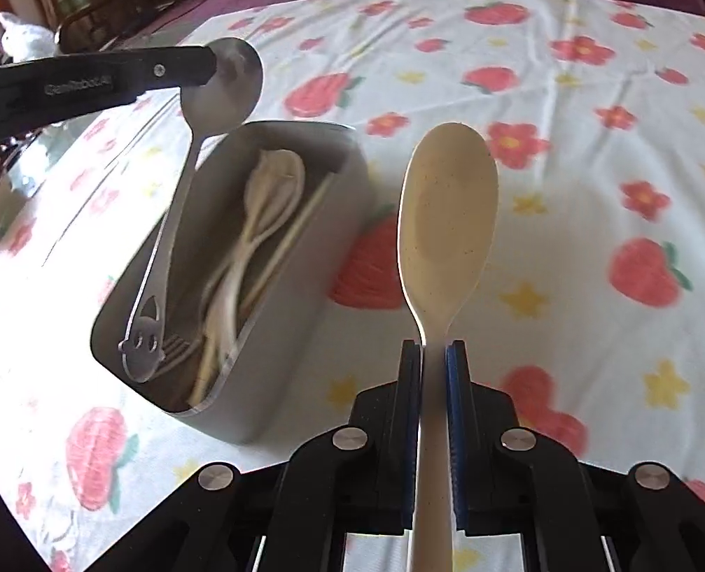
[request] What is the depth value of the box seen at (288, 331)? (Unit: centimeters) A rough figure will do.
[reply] 23
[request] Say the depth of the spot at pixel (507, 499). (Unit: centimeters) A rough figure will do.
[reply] 7
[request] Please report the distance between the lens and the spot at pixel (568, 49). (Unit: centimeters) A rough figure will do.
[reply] 35
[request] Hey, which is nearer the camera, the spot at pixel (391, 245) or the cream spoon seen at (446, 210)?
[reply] cream spoon seen at (446, 210)
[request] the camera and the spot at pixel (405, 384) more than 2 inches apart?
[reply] Yep
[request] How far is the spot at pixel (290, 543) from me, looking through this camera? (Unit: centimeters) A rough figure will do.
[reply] 6
